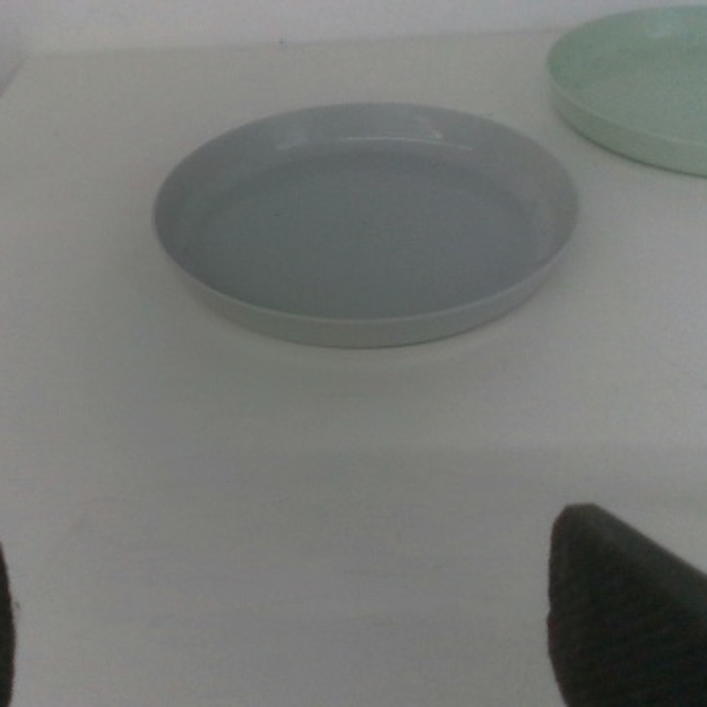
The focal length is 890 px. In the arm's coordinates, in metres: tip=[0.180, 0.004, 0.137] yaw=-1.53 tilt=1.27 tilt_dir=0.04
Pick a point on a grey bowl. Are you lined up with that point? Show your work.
Grey bowl: pixel (366, 220)
Spot straight below the gripper: below the image
Gap right in the image ~ 0.048 m
Gap up in the image ~ 0.289 m
Image right, in the arm's axes = (cos(yaw), sin(yaw)) = (cos(-1.53), sin(-1.53)) = (0.041, -0.999)
Image up, in the arm's axes = (-sin(yaw), cos(yaw)) = (0.999, 0.041)
Move = gap right * image right + gap up * image up = 0.048 * (0.041, -0.999) + 0.289 * (0.999, 0.041) = (0.291, -0.036) m
Goal = tip + move = (0.180, 0.004) + (0.291, -0.036) = (0.471, -0.032) m
Distance to move = sqrt(0.291**2 + (-0.036)**2) = 0.293 m
Lined up (within 0.02 m)? 0.293 >= 0.02, so no
